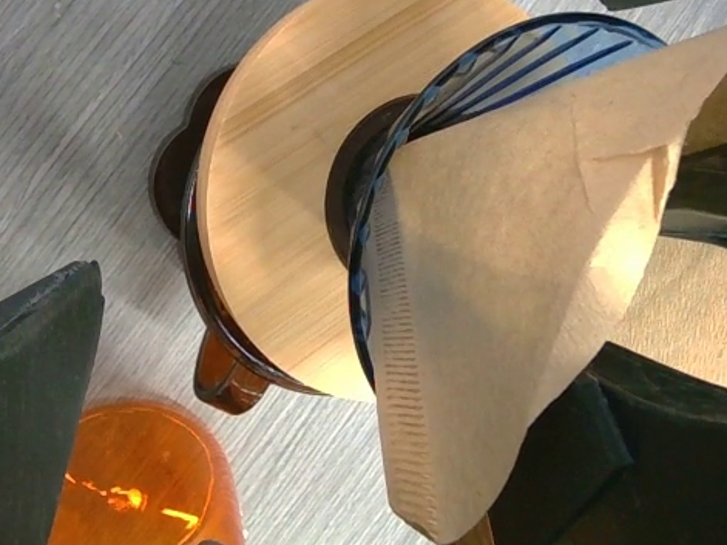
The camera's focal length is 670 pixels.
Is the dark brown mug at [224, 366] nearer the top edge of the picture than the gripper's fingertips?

no

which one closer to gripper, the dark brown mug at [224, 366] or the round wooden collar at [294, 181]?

the round wooden collar

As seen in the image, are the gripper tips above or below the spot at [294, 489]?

above

